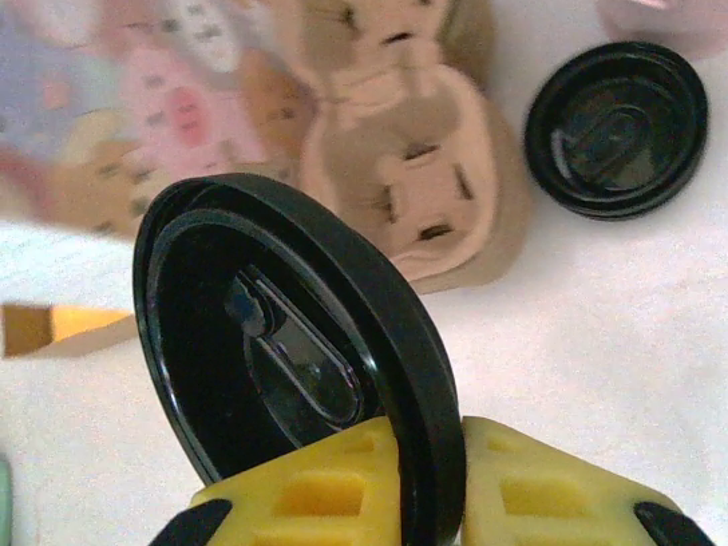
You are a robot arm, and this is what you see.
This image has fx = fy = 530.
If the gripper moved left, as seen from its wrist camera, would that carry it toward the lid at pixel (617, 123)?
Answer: no
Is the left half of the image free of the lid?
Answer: yes
